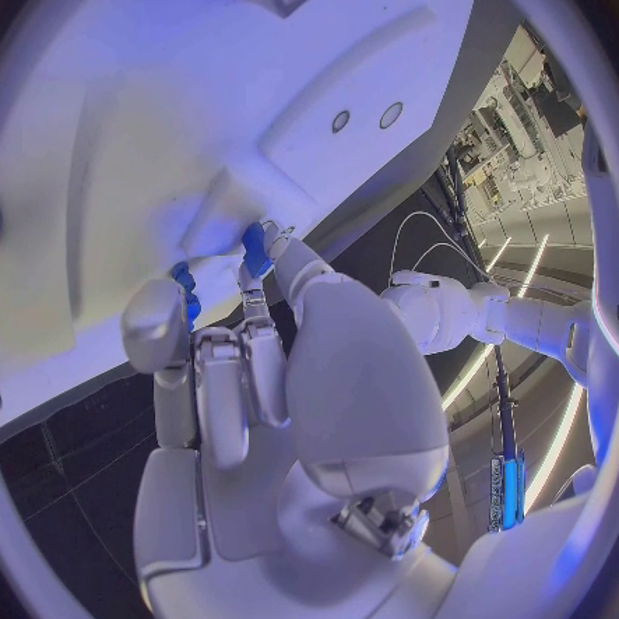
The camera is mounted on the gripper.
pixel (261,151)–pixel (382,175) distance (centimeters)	19.2
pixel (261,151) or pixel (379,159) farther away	pixel (379,159)
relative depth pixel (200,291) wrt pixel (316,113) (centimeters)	9.0
